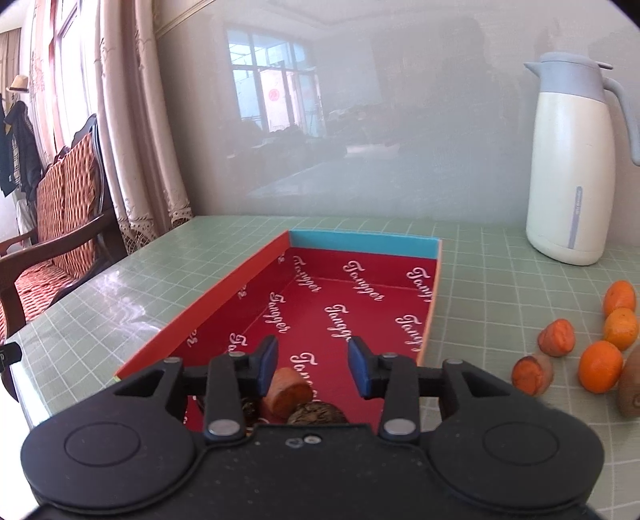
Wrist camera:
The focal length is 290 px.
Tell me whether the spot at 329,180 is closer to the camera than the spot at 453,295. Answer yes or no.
No.
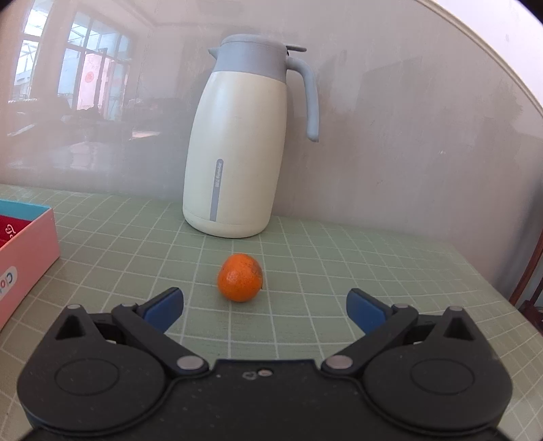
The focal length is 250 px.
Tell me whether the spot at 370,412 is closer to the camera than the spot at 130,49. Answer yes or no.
Yes.
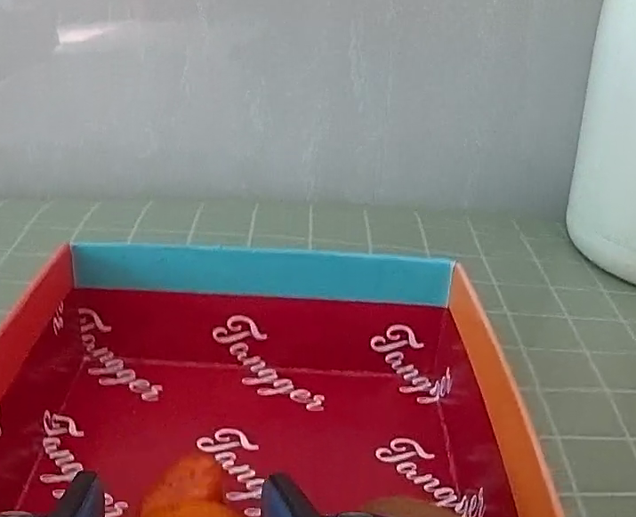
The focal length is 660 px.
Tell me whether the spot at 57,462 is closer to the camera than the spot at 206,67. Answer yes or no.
Yes.
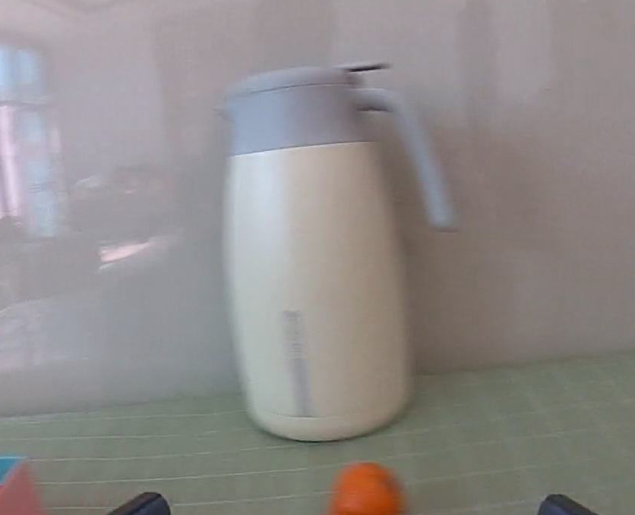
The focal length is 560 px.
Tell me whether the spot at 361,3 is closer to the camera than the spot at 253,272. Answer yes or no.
No.
